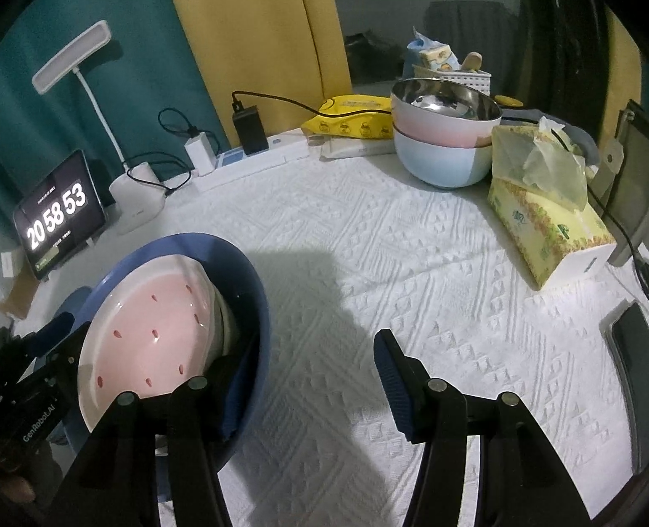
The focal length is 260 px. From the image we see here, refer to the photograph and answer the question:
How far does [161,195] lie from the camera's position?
0.374m

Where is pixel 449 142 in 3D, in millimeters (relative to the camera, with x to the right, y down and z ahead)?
(112, -108, 195)

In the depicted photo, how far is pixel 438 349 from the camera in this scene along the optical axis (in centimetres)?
15.9

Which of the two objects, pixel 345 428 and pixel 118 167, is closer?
pixel 345 428

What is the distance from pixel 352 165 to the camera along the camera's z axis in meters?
0.328

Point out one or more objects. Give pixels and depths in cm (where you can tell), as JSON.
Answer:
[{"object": "deep blue bowl", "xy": [254, 294]}, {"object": "pink plate", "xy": [153, 328], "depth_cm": 15.8}]

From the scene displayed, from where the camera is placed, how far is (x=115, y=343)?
0.441ft

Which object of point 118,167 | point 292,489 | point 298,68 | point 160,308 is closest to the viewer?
point 292,489

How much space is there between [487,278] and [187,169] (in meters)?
0.488

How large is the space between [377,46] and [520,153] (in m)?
0.552

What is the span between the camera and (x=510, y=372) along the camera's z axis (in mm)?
133

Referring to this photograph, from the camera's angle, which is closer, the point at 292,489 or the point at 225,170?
the point at 292,489

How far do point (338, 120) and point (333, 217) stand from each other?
0.508 ft

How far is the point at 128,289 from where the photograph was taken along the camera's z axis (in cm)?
14.3

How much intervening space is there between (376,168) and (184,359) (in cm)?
29.9

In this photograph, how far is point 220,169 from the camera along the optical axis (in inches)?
13.78

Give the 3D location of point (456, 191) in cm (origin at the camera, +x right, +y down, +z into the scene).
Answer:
(14.9, -8.1, 25.7)

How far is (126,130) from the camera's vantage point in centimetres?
30.5
